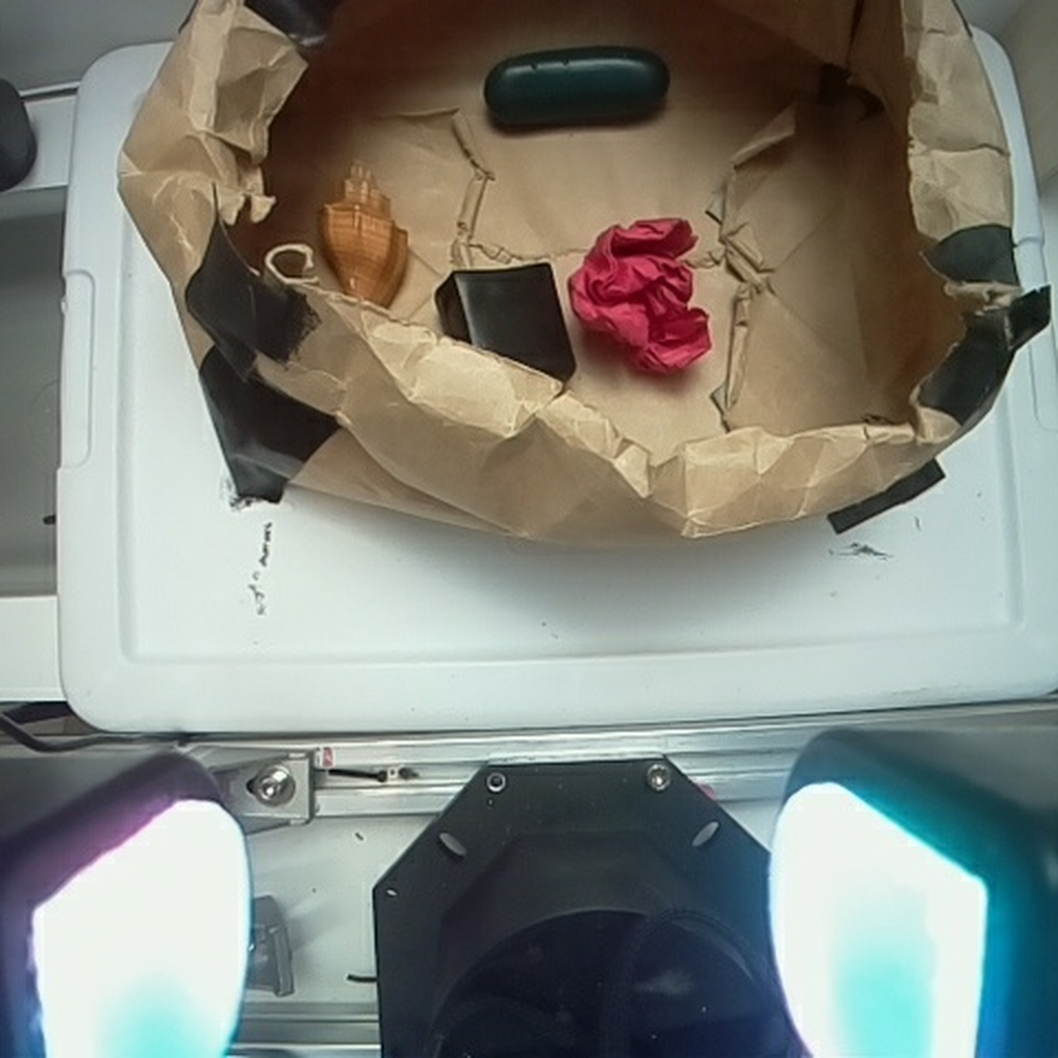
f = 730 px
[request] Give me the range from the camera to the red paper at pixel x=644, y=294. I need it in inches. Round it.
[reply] approx. 10 in
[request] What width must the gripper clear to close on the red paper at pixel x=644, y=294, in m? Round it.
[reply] approx. 0.04 m
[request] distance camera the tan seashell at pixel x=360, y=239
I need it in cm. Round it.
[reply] approx. 28 cm
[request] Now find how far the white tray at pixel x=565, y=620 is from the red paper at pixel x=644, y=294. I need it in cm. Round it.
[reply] approx. 13 cm
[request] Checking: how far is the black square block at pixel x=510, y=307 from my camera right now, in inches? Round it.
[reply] approx. 11 in
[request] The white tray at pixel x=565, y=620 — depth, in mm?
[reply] approx. 284 mm
